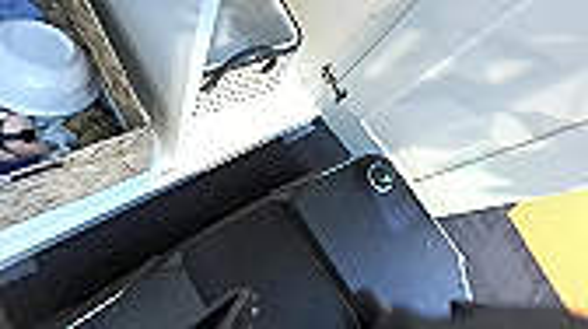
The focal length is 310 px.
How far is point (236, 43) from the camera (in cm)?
86.3
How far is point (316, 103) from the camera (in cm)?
85.4
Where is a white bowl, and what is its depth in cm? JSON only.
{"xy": [43, 64], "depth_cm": 53.4}
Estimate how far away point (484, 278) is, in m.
1.049
